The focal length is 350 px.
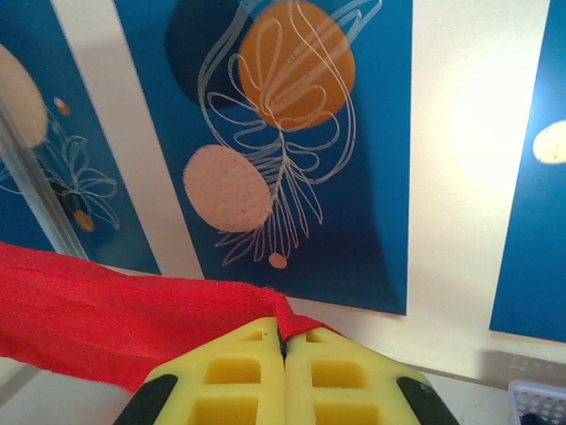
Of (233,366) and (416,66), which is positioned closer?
(233,366)

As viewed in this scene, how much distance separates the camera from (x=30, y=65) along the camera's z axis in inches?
24.88

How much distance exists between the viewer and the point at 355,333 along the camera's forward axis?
66.4cm

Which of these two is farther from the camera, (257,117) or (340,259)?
(340,259)

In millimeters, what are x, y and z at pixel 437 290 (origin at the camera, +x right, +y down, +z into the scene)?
(247, 124, 546)

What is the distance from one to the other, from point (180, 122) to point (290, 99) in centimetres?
20.0

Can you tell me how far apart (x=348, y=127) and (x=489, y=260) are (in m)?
0.28

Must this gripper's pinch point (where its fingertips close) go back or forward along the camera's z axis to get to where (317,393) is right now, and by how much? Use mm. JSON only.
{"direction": "back", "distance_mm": 35}

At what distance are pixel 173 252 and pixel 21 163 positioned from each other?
0.40m

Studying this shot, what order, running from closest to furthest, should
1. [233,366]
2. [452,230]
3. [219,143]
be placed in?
1. [233,366]
2. [452,230]
3. [219,143]

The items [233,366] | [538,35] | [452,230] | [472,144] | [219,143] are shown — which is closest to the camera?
[233,366]

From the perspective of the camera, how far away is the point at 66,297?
16.2cm

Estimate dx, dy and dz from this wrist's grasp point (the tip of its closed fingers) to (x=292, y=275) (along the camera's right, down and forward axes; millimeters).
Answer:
(19, 84, 556)

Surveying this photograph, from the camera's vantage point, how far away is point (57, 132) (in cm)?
69.8

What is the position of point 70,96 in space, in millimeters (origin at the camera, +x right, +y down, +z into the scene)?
(-389, -213, 635)

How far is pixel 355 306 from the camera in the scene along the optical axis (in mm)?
629

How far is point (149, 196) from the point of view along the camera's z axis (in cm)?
68.8

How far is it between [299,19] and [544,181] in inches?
13.91

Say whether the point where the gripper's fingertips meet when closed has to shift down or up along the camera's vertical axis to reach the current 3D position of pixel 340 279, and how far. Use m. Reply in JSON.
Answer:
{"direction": "down", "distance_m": 0.083}

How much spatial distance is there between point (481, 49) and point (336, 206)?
0.886 ft

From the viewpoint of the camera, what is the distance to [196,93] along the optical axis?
0.53m

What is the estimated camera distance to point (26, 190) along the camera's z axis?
0.79 meters

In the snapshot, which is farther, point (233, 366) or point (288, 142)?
point (288, 142)

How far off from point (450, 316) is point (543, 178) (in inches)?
10.28

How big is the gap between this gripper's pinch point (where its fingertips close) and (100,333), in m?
0.11

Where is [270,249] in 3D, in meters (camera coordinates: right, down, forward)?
(-0.020, 0.067, 0.636)

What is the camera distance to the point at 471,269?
0.50m
